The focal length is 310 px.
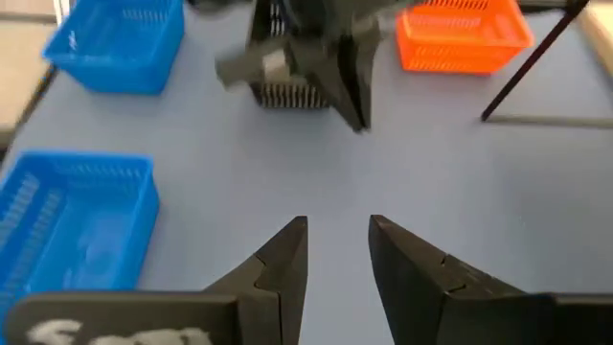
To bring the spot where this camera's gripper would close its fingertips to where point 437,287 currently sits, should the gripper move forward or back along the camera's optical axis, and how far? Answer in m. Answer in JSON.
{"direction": "back", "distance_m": 0.049}

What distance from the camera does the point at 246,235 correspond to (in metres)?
0.288

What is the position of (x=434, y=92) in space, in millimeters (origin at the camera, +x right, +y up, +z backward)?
(158, 102, -386)

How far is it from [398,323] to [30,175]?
319mm

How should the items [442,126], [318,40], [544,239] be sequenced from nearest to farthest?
[318,40] < [544,239] < [442,126]

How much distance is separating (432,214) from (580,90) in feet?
0.949

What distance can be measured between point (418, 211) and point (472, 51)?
0.216 metres

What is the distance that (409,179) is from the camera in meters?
0.325

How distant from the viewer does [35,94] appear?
1.170 feet

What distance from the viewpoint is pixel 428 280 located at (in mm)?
64

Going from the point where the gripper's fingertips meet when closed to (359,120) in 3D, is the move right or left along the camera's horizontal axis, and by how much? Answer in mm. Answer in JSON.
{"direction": "right", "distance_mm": 32}

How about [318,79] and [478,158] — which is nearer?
[318,79]

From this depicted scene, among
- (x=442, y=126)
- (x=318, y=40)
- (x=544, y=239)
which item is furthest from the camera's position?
(x=442, y=126)

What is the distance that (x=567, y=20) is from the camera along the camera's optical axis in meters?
0.257

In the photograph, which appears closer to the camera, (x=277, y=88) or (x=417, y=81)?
(x=277, y=88)

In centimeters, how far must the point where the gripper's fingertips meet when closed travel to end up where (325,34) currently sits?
16.0

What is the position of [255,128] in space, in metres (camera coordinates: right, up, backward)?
(-0.058, 0.051, -0.347)

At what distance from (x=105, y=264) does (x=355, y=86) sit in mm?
260

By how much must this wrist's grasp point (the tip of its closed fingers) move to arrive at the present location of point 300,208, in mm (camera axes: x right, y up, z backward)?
(-18, -15, -195)

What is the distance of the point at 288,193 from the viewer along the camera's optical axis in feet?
1.020

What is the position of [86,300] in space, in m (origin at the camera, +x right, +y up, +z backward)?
(-0.025, -0.014, -0.035)

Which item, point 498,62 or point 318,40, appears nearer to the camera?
point 318,40

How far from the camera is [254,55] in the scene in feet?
0.696

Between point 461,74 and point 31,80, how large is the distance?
53.3 centimetres

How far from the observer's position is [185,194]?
0.305 m

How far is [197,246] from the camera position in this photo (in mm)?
281

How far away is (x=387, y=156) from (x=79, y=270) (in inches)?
12.16
